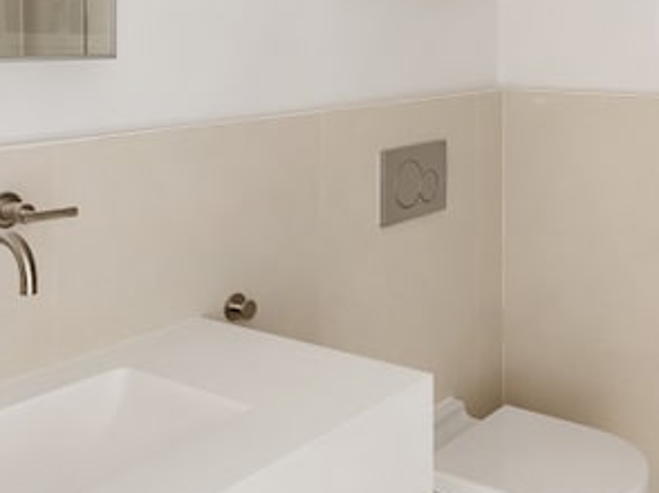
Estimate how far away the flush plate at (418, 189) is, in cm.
216.0
